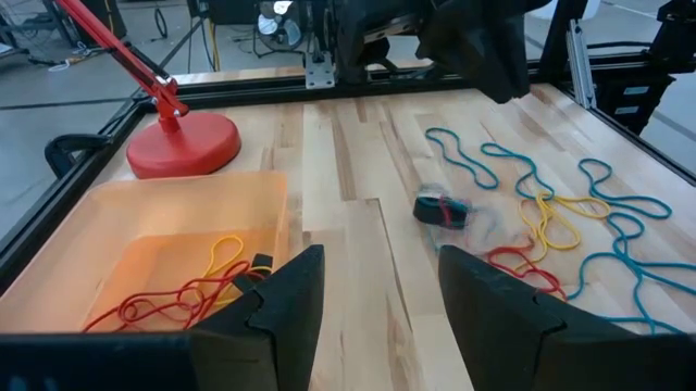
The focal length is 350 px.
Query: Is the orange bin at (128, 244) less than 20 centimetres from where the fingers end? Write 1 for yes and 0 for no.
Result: 0
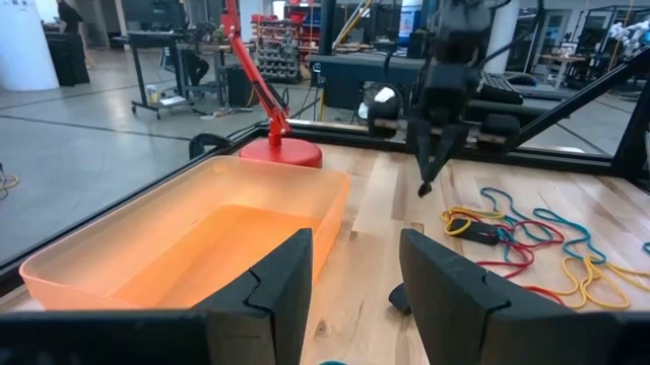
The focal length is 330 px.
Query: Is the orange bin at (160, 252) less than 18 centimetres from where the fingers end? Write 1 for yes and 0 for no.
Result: 0
